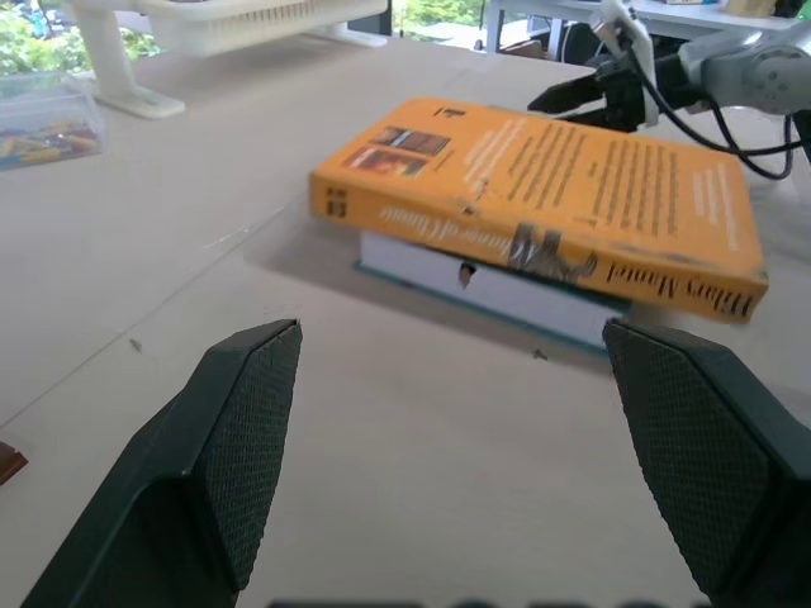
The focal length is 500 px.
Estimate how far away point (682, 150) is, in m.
0.343
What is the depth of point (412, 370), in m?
0.245
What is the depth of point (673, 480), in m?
0.077
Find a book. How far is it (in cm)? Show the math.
Location: (638, 218)
Edge pixels: (343, 148), (758, 245)
Size in pixels = √((758 − 343)² + (245 − 148)²) = 426 px
True size ≈ 23.9 cm
Depth = focal length × true size ÷ size in pixels = 500 × 23.9 ÷ 426 = 28.1 cm
